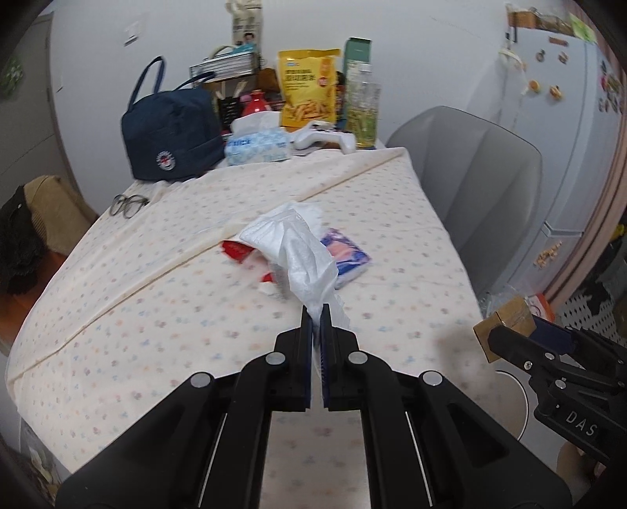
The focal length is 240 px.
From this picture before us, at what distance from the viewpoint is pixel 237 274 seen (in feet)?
0.887

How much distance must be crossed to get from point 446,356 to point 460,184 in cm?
53.2

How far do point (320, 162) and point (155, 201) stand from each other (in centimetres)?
33.5

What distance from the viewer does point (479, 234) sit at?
49.4 centimetres

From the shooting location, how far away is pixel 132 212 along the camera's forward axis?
36.7 centimetres

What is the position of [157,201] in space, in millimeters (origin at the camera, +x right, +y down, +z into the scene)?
(-281, -90, 364)

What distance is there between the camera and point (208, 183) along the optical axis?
0.407 m

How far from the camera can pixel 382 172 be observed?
47.5 cm

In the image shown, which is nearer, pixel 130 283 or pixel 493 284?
pixel 130 283

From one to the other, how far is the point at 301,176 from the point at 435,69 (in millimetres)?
905

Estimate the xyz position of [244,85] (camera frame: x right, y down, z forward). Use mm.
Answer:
(-253, -608, 706)

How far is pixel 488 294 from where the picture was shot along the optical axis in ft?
2.833

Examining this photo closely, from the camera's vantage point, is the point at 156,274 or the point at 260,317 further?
the point at 156,274

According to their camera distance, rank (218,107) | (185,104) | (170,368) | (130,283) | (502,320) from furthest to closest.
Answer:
(218,107) > (185,104) > (130,283) > (170,368) > (502,320)

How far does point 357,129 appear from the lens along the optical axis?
563 mm

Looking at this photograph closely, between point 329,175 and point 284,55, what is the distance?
21.53 inches

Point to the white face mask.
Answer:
(298, 250)

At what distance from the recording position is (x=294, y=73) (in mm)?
630
